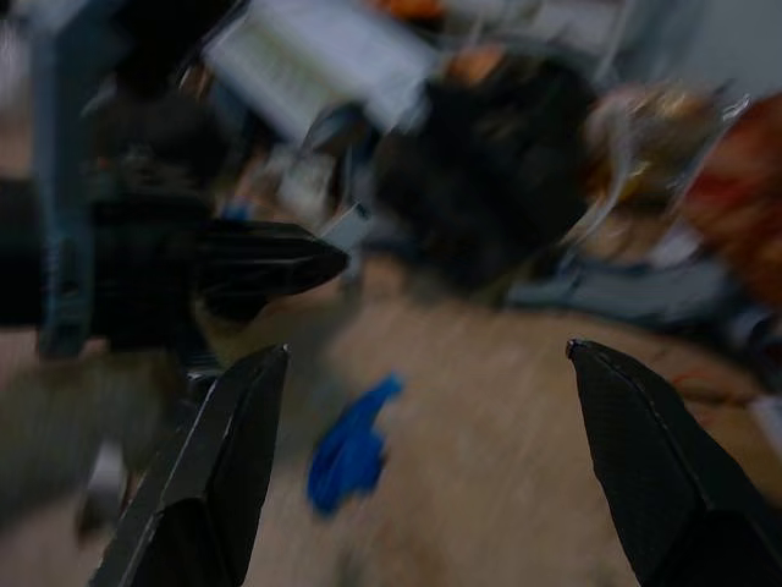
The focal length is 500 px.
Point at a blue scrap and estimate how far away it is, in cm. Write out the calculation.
Position in the image: (346, 467)
Edges: (325, 436), (383, 451)
Size in the image = √((383 − 325)² + (451 − 436)²) = 60 px
Physical size ≈ 2.2 cm
Distance = focal length × physical size / size in the image = 500 × 2.2 / 60 = 18.3 cm
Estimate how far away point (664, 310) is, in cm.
26.4
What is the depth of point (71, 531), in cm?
14.2
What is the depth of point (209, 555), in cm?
6.8
